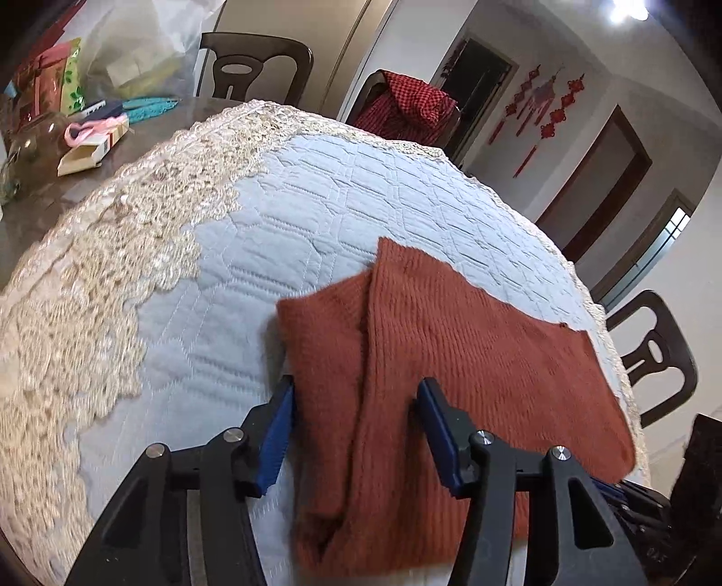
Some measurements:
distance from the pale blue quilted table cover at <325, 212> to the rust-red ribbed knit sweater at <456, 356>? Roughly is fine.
156 mm
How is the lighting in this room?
Dim overall, with a bright light at the upper right.
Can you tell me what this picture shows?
Black gripper jaws reach toward a rust-red piece of fabric on a table with a pale blue quilted cover and lace edging, with chairs and red hanging decorations in the background.
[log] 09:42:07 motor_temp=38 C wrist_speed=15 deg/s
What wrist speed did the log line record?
The log recorded a wrist speed of 15 deg/s.
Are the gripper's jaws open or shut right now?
The gripper is open, with a clear gap between its jaws.
